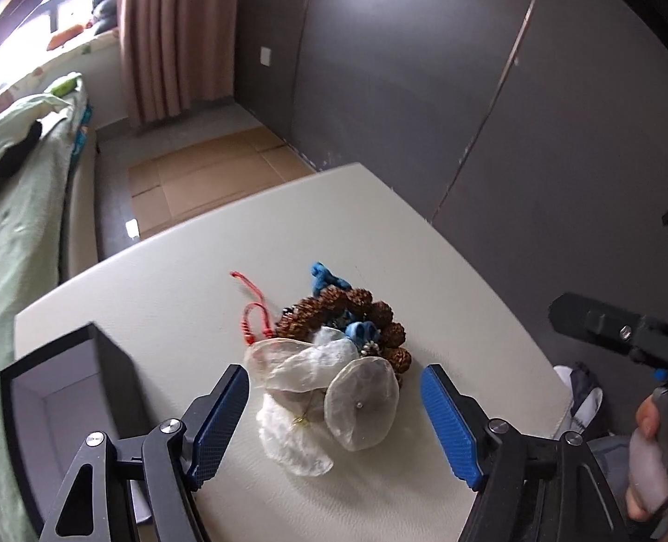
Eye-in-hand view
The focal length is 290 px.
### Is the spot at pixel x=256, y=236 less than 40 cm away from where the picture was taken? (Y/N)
Y

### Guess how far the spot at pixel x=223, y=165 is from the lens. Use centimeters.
Somewhere near 101.4 cm.

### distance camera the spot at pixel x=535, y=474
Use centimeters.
Roughly 5.0 cm.

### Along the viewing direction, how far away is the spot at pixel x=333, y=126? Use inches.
33.9 in from the camera.

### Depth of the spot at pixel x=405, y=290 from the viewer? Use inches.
Roughly 9.2 in.

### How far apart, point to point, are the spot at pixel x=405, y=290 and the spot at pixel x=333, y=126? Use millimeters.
Approximately 802 mm.

